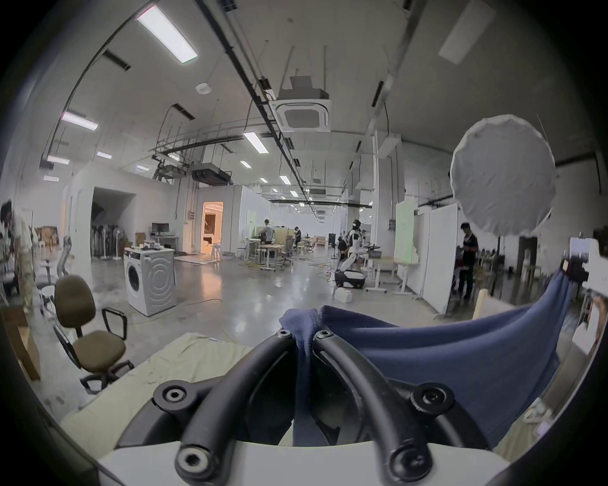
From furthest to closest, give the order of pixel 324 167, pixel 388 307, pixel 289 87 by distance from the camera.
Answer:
pixel 324 167 > pixel 289 87 > pixel 388 307

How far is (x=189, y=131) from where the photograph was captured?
17.064ft

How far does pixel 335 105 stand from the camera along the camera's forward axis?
4.297 metres

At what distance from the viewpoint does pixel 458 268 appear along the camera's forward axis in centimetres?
283.1

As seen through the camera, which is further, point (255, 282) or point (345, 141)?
point (345, 141)

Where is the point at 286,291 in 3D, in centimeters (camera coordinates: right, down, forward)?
(-36.8, 97.7, 361.6)

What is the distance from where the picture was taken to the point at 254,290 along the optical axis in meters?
3.514

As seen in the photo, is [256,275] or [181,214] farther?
[181,214]

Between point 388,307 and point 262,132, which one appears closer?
point 388,307

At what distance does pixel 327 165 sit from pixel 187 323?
787.6 centimetres

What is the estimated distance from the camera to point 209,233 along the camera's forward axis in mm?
6892

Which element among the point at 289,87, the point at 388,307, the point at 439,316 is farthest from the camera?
the point at 289,87

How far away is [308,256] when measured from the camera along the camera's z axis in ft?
23.376

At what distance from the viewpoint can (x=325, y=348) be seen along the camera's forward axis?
79 mm

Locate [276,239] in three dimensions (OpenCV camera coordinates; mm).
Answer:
(-1003, -150, 6476)

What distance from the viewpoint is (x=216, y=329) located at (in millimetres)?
1851

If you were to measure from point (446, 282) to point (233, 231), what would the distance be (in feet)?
22.452

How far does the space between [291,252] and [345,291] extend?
366.7 centimetres

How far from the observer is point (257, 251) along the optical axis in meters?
6.364

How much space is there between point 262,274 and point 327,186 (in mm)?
5071

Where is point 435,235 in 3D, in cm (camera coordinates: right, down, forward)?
(234.5, -15.4, 268.6)

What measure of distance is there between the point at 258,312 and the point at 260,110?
3713 mm

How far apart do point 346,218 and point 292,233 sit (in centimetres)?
231.4
